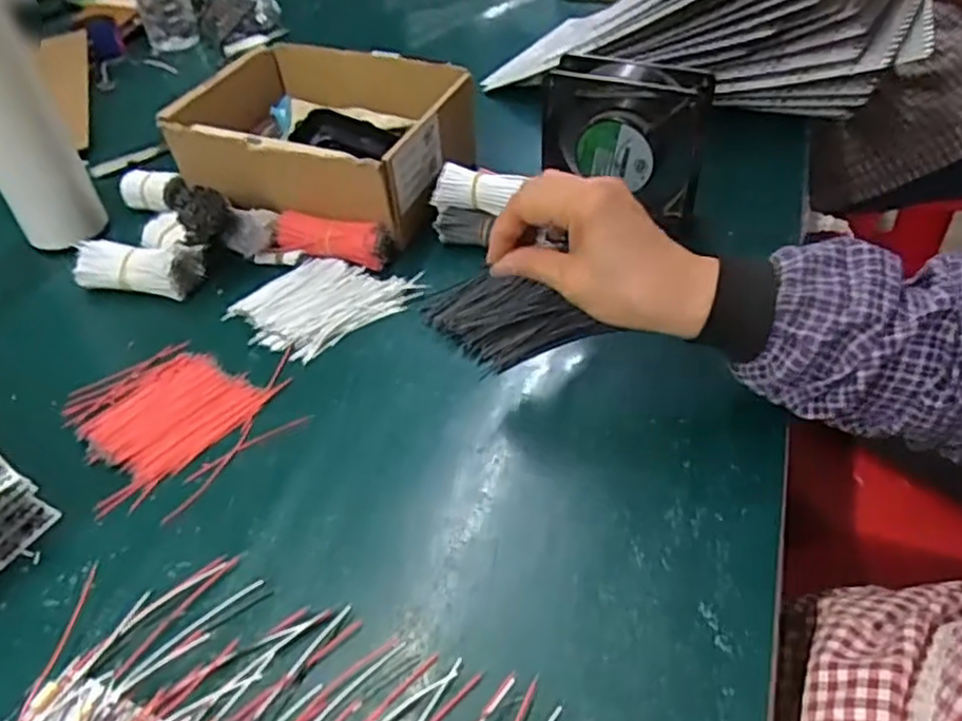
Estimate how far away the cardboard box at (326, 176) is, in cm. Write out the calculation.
Opposite edges: (194, 88), (474, 163)
Actual size ≈ 26.0 cm
Size in the image = √((474 - 194)² + (163 - 88)²) = 290 px
Focal length ≈ 720 px
Distance from the camera = focal length · actual size / size in the image = 720 · 26.0 / 290 = 64.6 cm
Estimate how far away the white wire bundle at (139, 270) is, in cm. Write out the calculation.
Opposite edges: (77, 258), (204, 276)
Actual size ≈ 10.0 cm
Size in the image = √((204 - 77)² + (276 - 258)²) = 128 px
Distance from the camera = focal length · actual size / size in the image = 720 · 10.0 / 128 = 56.2 cm
